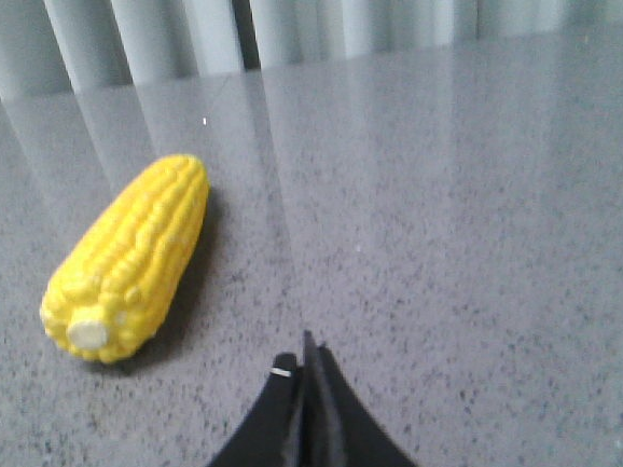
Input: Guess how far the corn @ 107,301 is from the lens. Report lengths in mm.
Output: About 209 millimetres.
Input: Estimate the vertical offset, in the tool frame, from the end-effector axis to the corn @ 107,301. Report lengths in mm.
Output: 23 millimetres down.
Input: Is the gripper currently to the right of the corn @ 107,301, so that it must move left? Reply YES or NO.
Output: YES.
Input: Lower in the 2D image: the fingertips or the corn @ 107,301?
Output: The fingertips.
